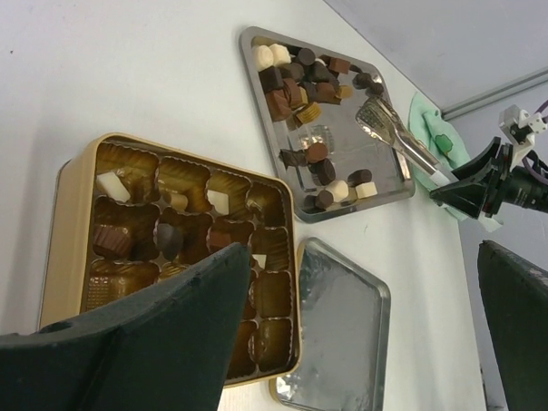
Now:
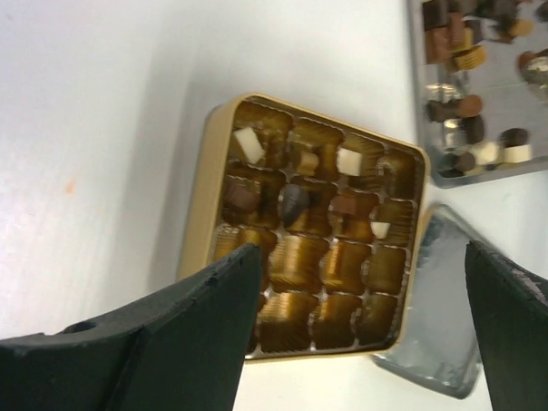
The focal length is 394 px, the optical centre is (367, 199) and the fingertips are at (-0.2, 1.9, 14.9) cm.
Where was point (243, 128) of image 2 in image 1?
[106, 173]
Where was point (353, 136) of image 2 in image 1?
[218, 173]
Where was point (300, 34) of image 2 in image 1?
[151, 95]
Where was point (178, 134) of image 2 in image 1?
[26, 190]
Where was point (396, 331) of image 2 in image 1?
[296, 352]
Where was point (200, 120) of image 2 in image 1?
[51, 174]
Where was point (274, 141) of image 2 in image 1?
[140, 186]
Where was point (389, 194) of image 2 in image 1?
[262, 224]
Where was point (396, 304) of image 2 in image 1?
[290, 326]
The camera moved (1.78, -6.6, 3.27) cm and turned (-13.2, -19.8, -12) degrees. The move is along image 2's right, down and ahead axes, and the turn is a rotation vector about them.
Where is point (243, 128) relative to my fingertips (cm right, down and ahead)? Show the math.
In image 1: (106, 173)
Lens distortion: small
With the camera's turn undone = (106, 173) rotated by (13.2, 19.8, 12) degrees = (281, 53)
Parallax in y = 53 - 128 = -75 px
Pixels from centre = 53 - 199 = -146 px
Depth = (focal length × move down - pixels from centre × move ahead) / parallax = (394 × (-6.6) - (-146) × 3.27) / (-75) = (-2600.4 - (-477.42)) / (-75) = -2122.98 / (-75) = 28.3 cm
Right of the camera = (x - centre x) × depth / focal length = (243 - 367) × 28.3 / 394 = -8.9 cm
Down from the camera = (y - centre y) × depth / focal length = (128 - 199) × 28.3 / 394 = -5.1 cm
Offset = (right, down, depth) - fingertips = (-8.9, -5.1, 28.3) - (-0.2, 1.9, 14.9) = (-8.7, -7.0, 13.4) cm
Between the fingers? no
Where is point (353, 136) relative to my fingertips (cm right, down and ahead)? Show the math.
In image 1: (218, 173)
Lens distortion: small
With the camera's turn undone = (218, 173) rotated by (13.2, 19.8, 12) degrees = (375, 67)
Parallax in y = 67 - 136 = -69 px
Pixels from centre = 67 - 199 = -132 px
Depth = (focal length × move down - pixels from centre × move ahead) / parallax = (394 × (-6.6) - (-132) × 3.27) / (-69) = (-2600.4 - (-431.64)) / (-69) = -2168.76 / (-69) = 31.4 cm
Right of the camera = (x - centre x) × depth / focal length = (353 - 367) × 31.4 / 394 = -1.1 cm
Down from the camera = (y - centre y) × depth / focal length = (136 - 199) × 31.4 / 394 = -5.0 cm
Offset = (right, down, depth) - fingertips = (-1.1, -5.0, 31.4) - (-0.2, 1.9, 14.9) = (-0.9, -6.9, 16.5) cm
Between the fingers? no
